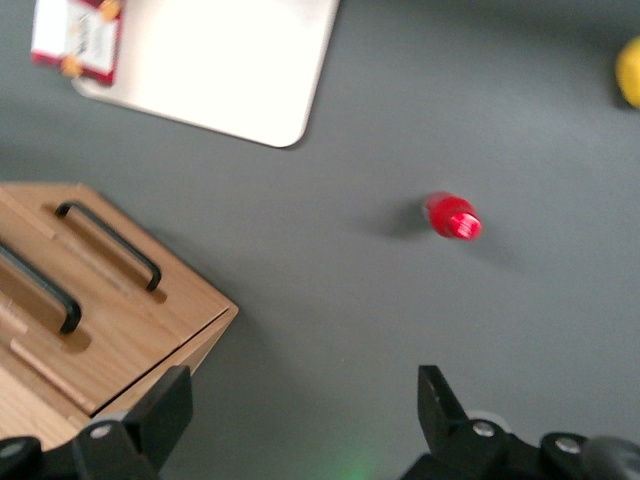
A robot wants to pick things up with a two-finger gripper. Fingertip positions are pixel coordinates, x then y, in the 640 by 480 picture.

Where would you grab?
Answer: [[441, 241], [471, 199]]

